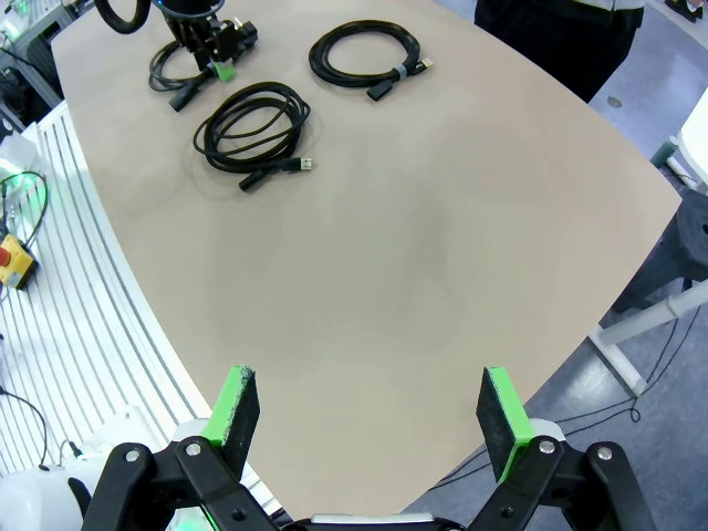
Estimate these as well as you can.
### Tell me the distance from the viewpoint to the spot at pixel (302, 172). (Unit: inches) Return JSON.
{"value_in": 17.5}

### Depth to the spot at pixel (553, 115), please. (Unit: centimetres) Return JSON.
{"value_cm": 44.8}

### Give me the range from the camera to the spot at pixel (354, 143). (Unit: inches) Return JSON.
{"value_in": 17.8}

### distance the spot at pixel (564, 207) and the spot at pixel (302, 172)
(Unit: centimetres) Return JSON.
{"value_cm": 30.2}

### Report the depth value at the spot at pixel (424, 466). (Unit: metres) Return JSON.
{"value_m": 0.330}

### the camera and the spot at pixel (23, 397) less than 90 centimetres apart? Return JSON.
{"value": true}

